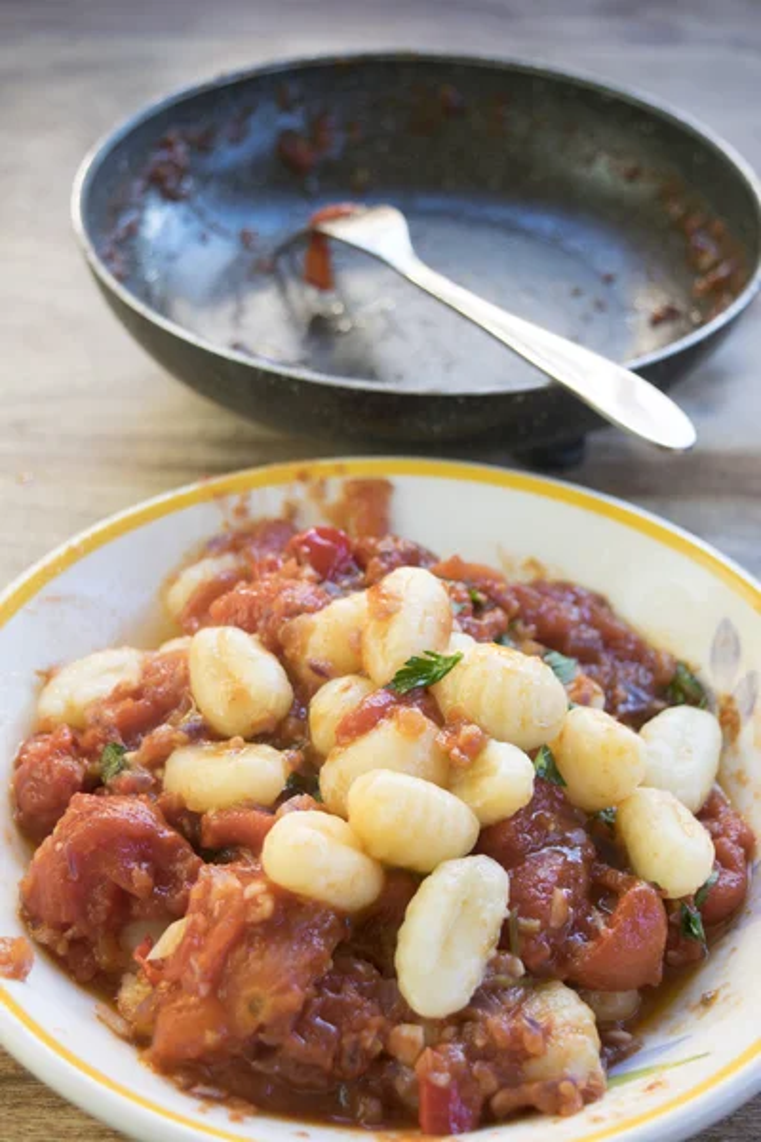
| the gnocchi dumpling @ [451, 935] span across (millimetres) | 19 |
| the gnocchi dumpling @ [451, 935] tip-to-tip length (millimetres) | 34 |
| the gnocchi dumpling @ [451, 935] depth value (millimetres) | 380 |
